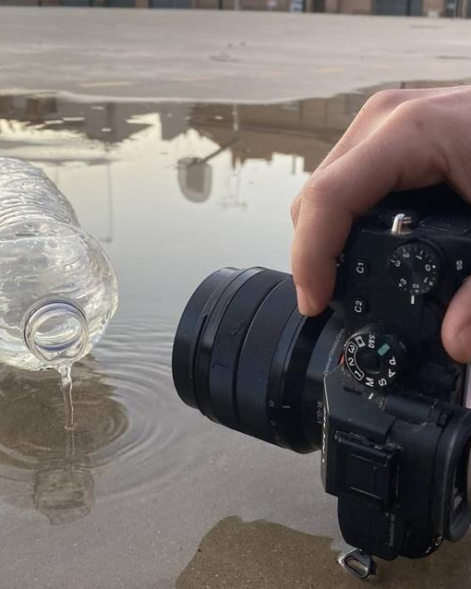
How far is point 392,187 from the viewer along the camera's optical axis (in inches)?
40.3

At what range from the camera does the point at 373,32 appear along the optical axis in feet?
48.1

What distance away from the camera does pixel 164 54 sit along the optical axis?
10.4m

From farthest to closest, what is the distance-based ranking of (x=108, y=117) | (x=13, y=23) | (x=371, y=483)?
(x=13, y=23)
(x=108, y=117)
(x=371, y=483)

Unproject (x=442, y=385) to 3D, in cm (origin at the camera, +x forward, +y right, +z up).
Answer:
(100, 25, -11)

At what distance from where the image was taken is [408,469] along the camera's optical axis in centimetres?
99

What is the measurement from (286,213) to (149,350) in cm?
124

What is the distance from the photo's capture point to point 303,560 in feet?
3.96

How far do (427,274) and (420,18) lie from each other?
2000 centimetres

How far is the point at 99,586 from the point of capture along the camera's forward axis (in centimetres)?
115

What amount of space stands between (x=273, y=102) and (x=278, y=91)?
28.2 inches

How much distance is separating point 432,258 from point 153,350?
105 cm

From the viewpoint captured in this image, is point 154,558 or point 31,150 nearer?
point 154,558

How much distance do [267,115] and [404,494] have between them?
442 cm

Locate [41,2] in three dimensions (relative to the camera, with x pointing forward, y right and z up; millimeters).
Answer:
(22695, -5140, 7731)

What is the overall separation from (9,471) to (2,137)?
321cm

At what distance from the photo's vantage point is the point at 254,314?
1.25m

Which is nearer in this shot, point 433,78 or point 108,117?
point 108,117

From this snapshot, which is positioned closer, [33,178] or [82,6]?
[33,178]

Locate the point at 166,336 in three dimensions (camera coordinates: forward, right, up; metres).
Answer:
(1.96, -0.16, -0.10)

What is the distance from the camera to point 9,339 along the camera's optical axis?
5.90 feet

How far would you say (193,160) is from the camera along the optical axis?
394 centimetres

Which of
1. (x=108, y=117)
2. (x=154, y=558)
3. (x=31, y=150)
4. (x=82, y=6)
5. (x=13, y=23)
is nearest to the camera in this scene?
(x=154, y=558)
